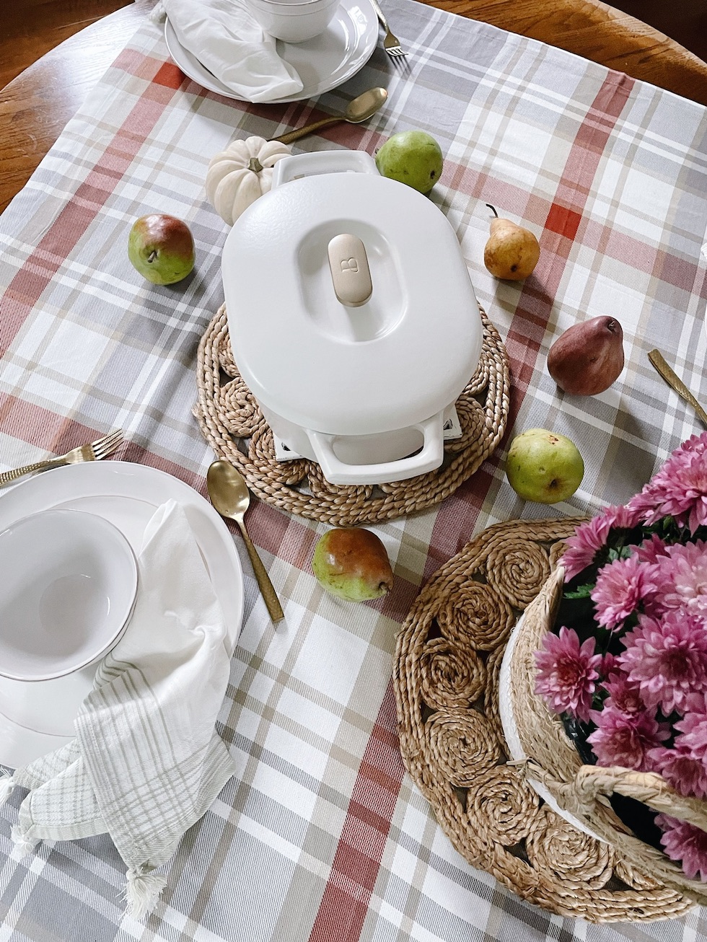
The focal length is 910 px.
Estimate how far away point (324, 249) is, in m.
0.861
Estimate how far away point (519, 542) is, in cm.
94.1
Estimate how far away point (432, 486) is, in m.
0.976
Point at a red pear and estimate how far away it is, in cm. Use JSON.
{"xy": [587, 356], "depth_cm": 99.0}
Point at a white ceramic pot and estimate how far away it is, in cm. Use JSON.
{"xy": [350, 317], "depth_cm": 83.6}
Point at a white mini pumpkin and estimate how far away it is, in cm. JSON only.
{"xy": [242, 174], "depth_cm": 107.4}
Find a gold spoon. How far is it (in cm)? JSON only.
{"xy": [235, 510], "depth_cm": 96.3}
